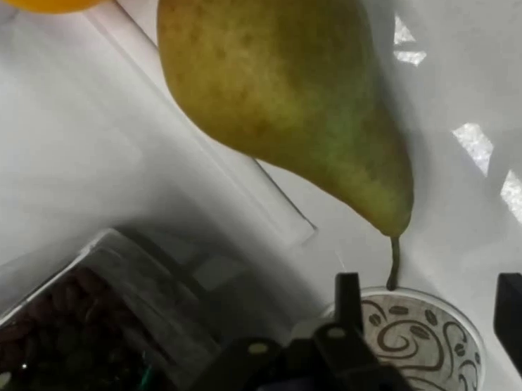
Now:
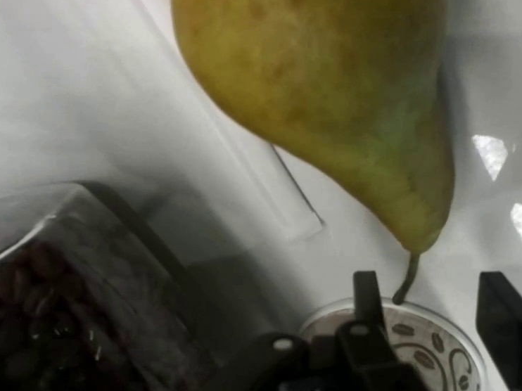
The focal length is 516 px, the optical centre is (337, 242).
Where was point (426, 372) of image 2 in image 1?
[422, 344]
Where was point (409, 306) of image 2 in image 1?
[402, 290]
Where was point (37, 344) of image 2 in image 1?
[89, 344]
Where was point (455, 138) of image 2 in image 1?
[408, 135]
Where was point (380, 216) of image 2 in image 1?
[354, 206]
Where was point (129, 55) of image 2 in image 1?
[136, 113]
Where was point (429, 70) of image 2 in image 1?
[364, 79]
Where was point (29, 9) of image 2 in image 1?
[54, 91]
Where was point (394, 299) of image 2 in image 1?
[387, 286]
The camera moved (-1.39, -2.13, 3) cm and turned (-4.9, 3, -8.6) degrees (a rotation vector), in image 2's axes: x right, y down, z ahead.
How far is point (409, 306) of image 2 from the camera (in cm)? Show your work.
Match in image 1: (402, 290)
Lens distortion: small
Corrected for the turn = (402, 290) rotated by (4.9, -3, 8.6) degrees = (370, 253)
Shift in y = 253 - 306 = -53 px
Pixels from centre = 253 - 242 = 11 px
Depth = (focal length × move down - pixels from centre × move ahead) / shift = (516 × (-2.13) - 11 × 3) / (-53) = (-1099.08 - 33) / (-53) = -1132.08 / (-53) = 21.4 cm
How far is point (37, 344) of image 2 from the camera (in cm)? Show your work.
Match in image 1: (89, 344)
Lens distortion: small
Corrected for the turn = (89, 344) rotated by (4.9, -3, 8.6) degrees = (48, 260)
Shift in y = 260 - 344 = -84 px
Pixels from centre = 260 - 242 = 18 px
Depth = (focal length × move down - pixels from centre × move ahead) / shift = (516 × (-2.13) - 18 × 3) / (-84) = (-1099.08 - 54) / (-84) = -1153.08 / (-84) = 13.7 cm
